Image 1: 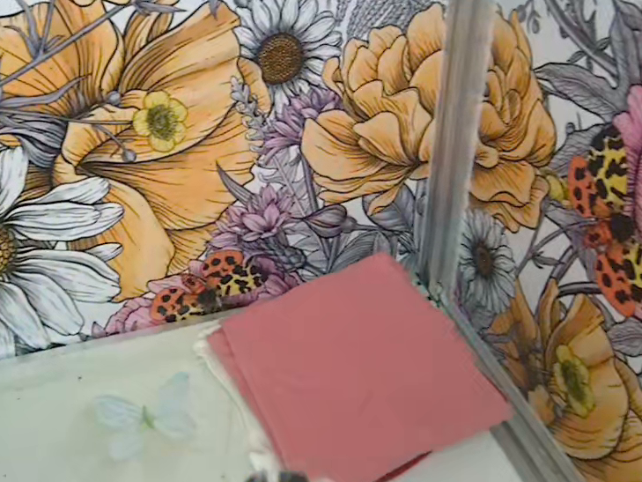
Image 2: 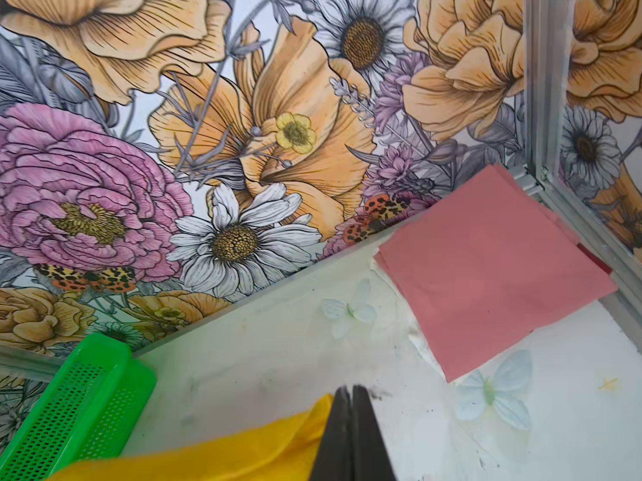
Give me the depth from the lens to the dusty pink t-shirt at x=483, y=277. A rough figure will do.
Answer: 40 centimetres
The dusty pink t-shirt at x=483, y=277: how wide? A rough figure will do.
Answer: 23 centimetres
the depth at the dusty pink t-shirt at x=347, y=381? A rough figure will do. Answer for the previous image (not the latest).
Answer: 59 centimetres
